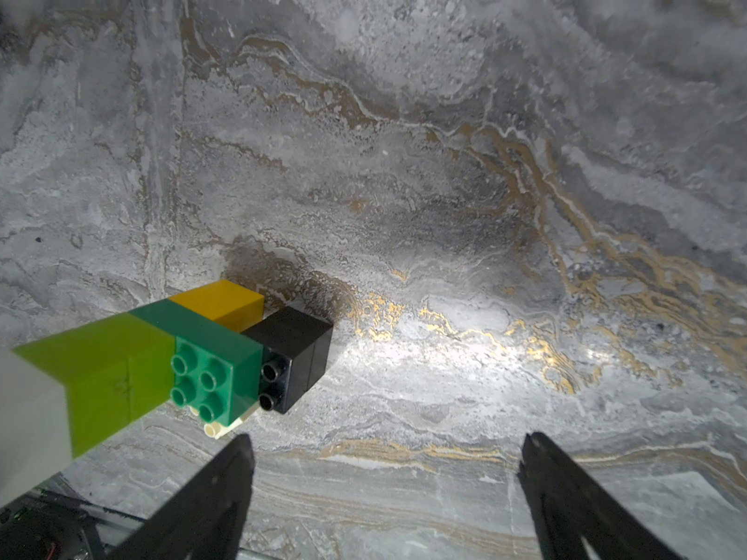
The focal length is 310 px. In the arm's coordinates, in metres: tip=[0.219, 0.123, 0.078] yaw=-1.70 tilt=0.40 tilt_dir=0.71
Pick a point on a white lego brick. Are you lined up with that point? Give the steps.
White lego brick: at (24, 453)
Where the gripper would land: (437, 351)
Offset right in the image ≈ -0.105 m
Offset up in the image ≈ -0.001 m
Image right, in the arm's axes = (cos(yaw), sin(yaw)) = (cos(-1.70), sin(-1.70)) = (-0.129, -0.992)
Image up, in the arm's axes = (-sin(yaw), cos(yaw)) = (0.992, -0.129)
Move = offset right × image right + offset up × image up = -0.105 × (-0.129, -0.992) + (-0.001) × (0.992, -0.129) = (0.013, 0.104) m
Target = tip + move = (0.219, 0.123) + (0.013, 0.104) = (0.232, 0.227) m
Distance to move = √(0.013² + 0.104²) = 0.105 m
Lined up (within 0.02 m)? 0.105 ≥ 0.02, so no
